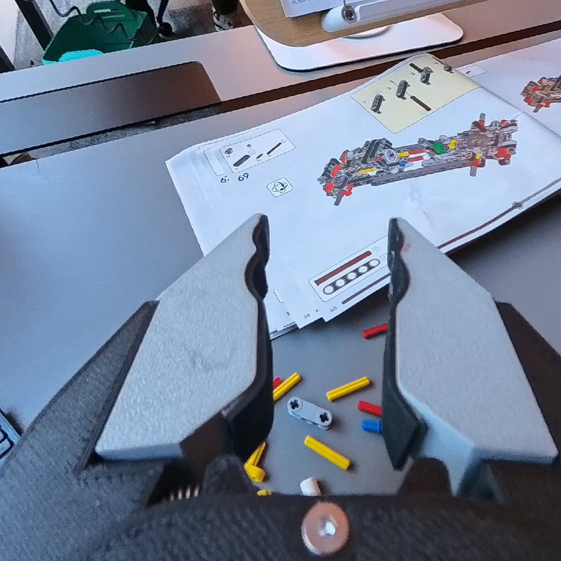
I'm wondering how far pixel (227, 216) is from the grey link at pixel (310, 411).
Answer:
around 151 mm
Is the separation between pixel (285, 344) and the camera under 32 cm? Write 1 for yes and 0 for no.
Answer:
1
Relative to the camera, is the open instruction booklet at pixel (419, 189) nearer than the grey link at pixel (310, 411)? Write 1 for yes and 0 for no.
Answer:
0
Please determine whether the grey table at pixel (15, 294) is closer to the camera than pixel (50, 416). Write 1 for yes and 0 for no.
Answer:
0
